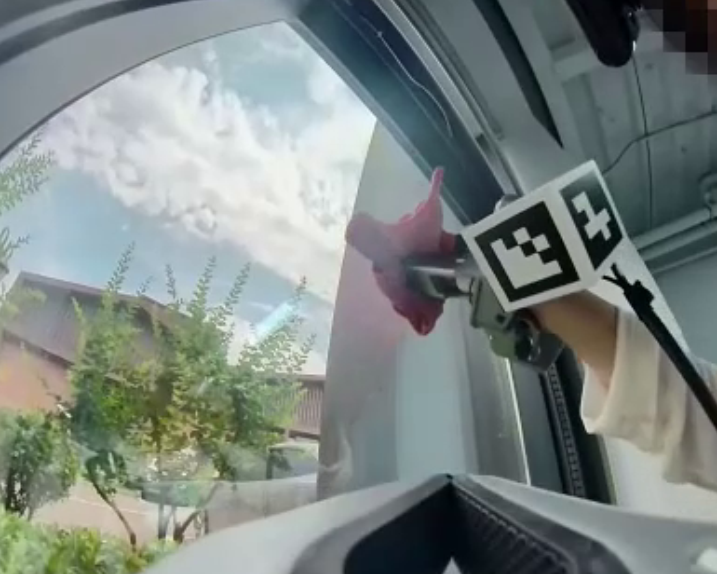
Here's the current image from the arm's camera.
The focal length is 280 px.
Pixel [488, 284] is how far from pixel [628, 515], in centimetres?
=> roughly 16 cm
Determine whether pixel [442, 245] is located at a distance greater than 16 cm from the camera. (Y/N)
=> Y
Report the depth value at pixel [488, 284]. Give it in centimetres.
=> roughly 19 cm
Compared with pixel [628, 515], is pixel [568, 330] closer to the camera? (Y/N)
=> N
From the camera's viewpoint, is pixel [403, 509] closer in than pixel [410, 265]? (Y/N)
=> Y
